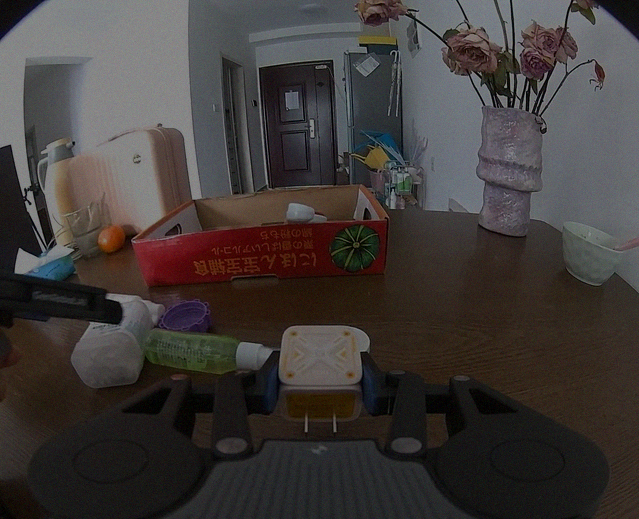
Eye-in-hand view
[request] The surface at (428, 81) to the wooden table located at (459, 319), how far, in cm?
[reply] 196.2
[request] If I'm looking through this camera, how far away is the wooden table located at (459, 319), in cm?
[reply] 27.3
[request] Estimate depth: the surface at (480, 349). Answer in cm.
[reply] 23.4
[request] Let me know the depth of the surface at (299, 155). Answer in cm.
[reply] 447.1
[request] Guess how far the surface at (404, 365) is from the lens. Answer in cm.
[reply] 22.8
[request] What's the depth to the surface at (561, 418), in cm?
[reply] 15.4
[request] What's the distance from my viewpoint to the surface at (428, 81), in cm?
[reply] 152.2
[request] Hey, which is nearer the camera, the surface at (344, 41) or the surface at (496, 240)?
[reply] surface at (496, 240)
